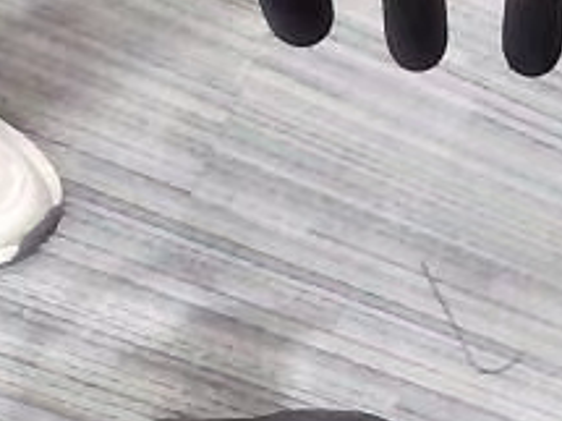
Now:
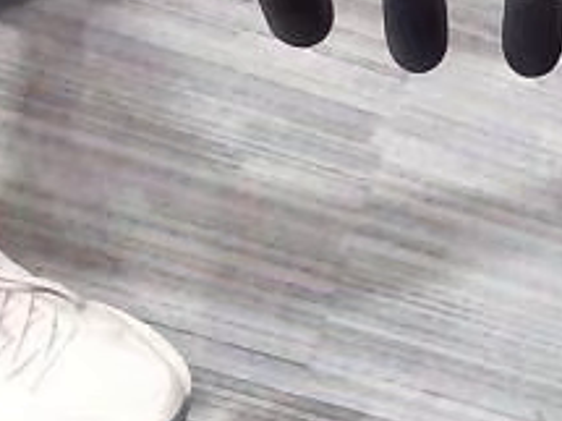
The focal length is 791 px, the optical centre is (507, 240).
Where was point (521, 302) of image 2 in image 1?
[419, 153]
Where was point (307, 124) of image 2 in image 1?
out of view
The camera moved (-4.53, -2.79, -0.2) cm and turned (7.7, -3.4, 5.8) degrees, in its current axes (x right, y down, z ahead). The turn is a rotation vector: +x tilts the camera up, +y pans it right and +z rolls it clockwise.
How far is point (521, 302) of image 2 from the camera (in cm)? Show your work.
Match in image 1: (419, 153)
Lens distortion: small
With the camera's turn undone = (419, 153) rotated by (-7.7, 3.4, -5.8) degrees = (464, 267)
Parallax in x = 464 - 521 = -57 px
Pixels from centre = 464 - 507 = -43 px
Depth = (focal length * move right - pixels from centre * move ahead) / parallax = (791 * (-4.53) - (-43) * (-0.2)) / (-57) = (-3583.23 - 8.6) / (-57) = -3591.83 / (-57) = 63.0 cm
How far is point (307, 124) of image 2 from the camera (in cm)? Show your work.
Match in image 1: out of view, so can't triangulate
Depth: about 66.3 cm
